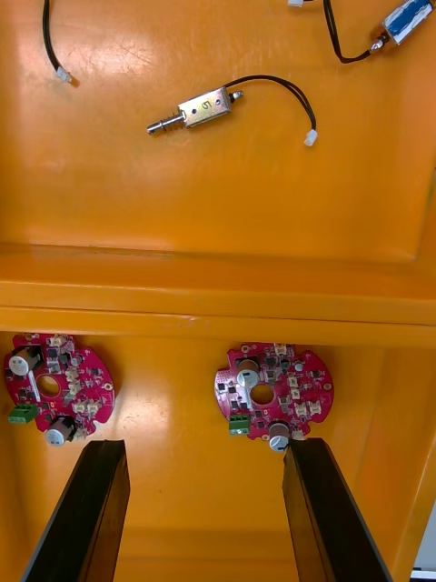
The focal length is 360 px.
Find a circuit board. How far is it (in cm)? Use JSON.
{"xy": [274, 383], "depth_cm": 27.3}
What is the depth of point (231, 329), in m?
0.200
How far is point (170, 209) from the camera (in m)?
0.243
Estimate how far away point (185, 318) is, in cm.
19.8
